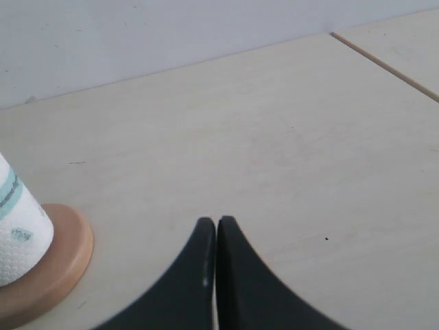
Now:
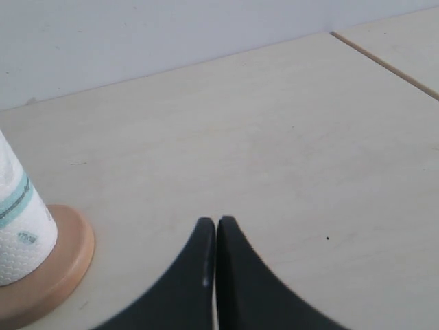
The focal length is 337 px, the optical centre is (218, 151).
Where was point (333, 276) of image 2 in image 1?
[332, 276]
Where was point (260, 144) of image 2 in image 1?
[260, 144]
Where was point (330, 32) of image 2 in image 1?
[330, 33]
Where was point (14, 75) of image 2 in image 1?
[13, 73]
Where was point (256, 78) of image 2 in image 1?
[256, 78]
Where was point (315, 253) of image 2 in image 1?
[314, 253]
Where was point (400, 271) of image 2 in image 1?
[399, 272]
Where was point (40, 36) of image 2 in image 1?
[40, 35]
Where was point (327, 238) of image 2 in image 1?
[326, 238]
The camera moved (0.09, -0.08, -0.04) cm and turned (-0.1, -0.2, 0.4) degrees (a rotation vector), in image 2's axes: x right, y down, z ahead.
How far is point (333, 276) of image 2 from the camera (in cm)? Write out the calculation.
In image 1: (332, 276)
Lens distortion: small
Without the rotation = (332, 276) rotated by (0.1, 0.2, -0.4) degrees = (334, 275)
Shift in x = 334 - 333 = 1 px, too small to triangulate
Estimated depth ≈ 27.3 cm
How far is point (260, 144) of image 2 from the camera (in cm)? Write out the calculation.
In image 1: (260, 144)
Lens distortion: small
Without the rotation = (260, 144) rotated by (0.1, 0.2, -0.4) degrees = (261, 143)
Shift in x = 261 - 260 = 1 px, too small to triangulate
Estimated depth ≈ 42.6 cm
